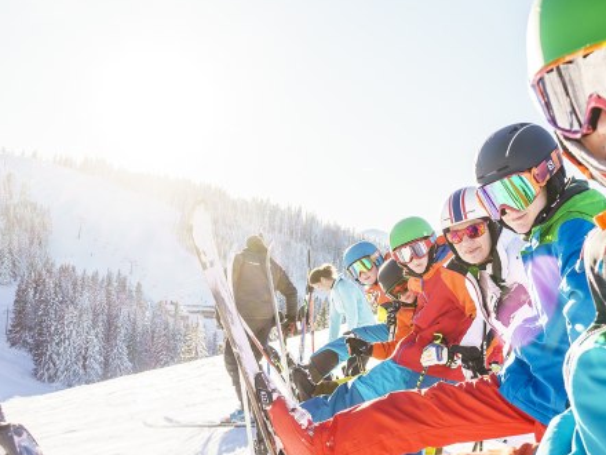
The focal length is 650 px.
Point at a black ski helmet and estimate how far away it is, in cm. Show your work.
Pixel: (519, 159)
Opposite edges: (484, 142), (565, 179)
Size in pixels = sqrt((565 - 484)**2 + (179 - 142)**2) = 89 px
Physical size ~ 24.3 cm
Depth = focal length * physical size / size in pixels = 650 * 24.3 / 89 = 177.5 cm
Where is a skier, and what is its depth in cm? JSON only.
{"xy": [529, 346], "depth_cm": 158.2}
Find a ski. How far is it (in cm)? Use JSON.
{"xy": [241, 349], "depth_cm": 199.0}
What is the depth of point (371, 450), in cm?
164.5
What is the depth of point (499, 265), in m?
2.132
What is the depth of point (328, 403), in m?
2.255
